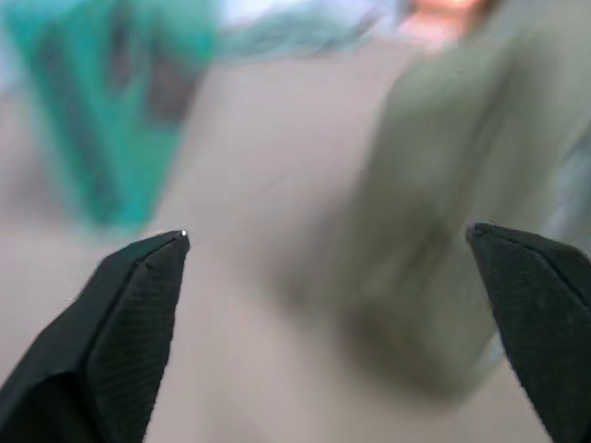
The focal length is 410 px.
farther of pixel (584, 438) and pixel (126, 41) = pixel (126, 41)
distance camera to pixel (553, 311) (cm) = 7.0
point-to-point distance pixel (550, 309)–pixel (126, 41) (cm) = 29.6
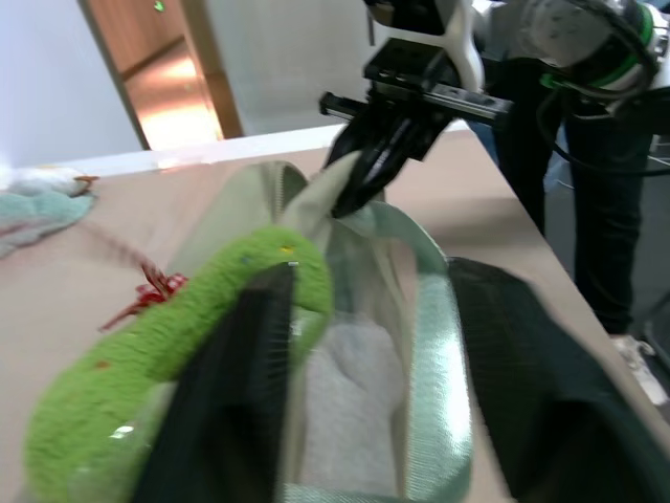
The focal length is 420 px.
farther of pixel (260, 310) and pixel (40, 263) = pixel (40, 263)
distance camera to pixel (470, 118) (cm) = 21.5
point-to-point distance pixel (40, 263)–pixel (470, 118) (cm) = 50.0
